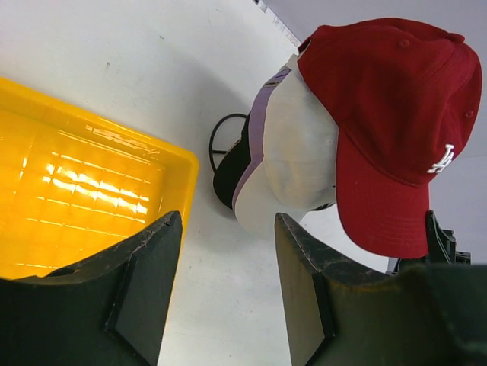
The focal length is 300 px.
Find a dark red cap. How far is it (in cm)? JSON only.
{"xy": [398, 81], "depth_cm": 25.6}
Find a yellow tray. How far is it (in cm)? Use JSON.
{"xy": [87, 181], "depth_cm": 37.3}
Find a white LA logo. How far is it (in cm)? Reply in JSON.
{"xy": [437, 168], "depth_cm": 28.4}
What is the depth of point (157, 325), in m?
0.107
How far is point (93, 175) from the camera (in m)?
0.378
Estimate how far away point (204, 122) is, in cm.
49.4
